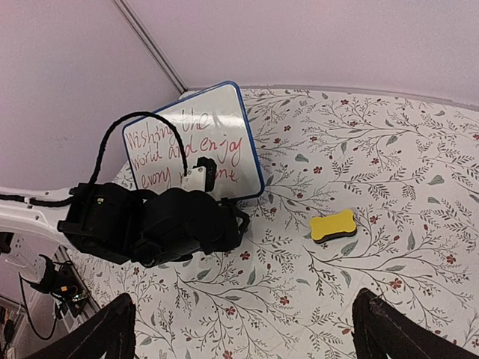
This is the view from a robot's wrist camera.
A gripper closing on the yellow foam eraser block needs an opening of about 3.5 cm.
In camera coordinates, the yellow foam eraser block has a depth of 35.6 cm.
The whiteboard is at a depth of 45.0 cm.
